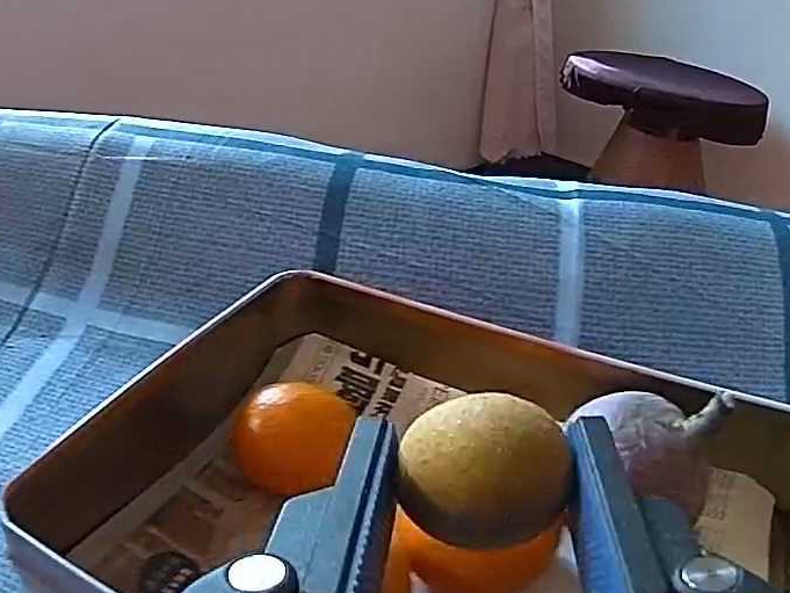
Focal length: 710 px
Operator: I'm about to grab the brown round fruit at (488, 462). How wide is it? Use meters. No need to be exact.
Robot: About 0.03 meters.
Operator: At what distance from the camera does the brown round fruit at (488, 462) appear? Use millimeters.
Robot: Depth: 104 millimeters.
